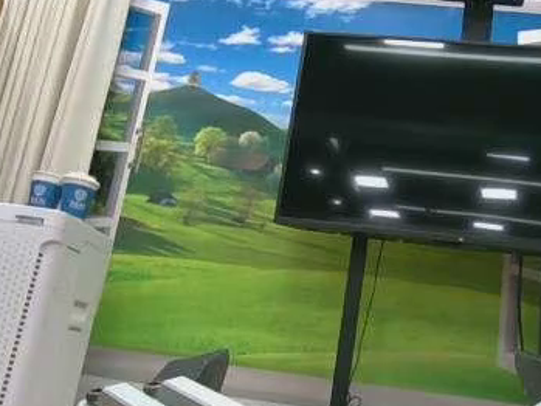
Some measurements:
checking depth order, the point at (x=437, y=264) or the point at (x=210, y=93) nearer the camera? The point at (x=437, y=264).
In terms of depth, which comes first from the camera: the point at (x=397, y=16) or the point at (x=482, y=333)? The point at (x=482, y=333).
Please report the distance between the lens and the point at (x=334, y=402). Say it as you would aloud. Five feet.
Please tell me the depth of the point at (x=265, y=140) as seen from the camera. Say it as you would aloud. Six feet.
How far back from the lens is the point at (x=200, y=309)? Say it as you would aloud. Six feet.
